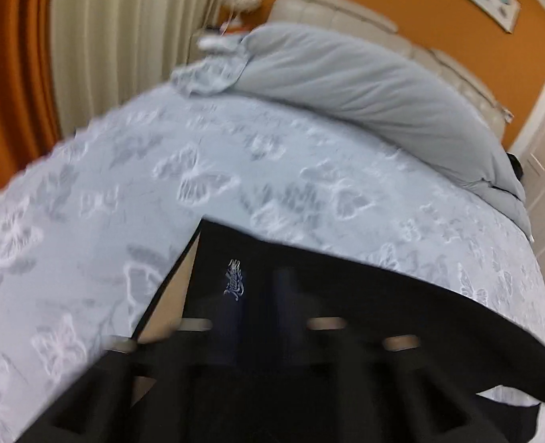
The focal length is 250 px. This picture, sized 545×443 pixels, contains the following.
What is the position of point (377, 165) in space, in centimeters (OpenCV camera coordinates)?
(26.8, -13.9, 57.7)

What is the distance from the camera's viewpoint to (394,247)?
1.303 ft

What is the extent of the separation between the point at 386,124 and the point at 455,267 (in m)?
0.438

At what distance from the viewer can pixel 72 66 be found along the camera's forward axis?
658 mm

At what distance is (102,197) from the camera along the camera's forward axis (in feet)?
0.955

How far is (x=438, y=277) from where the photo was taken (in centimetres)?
38.1

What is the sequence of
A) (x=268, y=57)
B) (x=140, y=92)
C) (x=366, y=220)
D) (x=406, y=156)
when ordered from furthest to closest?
(x=140, y=92), (x=406, y=156), (x=268, y=57), (x=366, y=220)

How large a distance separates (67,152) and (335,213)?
1.627ft

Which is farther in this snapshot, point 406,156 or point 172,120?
point 406,156

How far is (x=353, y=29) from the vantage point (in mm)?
1098

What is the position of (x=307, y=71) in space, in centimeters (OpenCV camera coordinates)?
(9.6, -39.5, 56.3)

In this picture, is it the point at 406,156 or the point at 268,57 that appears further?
the point at 406,156

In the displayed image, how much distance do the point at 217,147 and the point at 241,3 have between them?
1543mm

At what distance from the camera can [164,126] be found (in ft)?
1.424

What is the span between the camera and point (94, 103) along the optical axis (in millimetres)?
899

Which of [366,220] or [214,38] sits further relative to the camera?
[214,38]

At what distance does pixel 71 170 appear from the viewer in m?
0.300

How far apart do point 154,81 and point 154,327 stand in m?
1.557

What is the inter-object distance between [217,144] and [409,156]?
2.008 feet

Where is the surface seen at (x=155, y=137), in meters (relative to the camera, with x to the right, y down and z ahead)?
(-0.218, -0.156, 0.406)

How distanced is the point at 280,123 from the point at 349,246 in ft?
1.147

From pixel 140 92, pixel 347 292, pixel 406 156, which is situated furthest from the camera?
pixel 140 92

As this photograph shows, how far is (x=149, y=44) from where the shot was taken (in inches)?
39.74
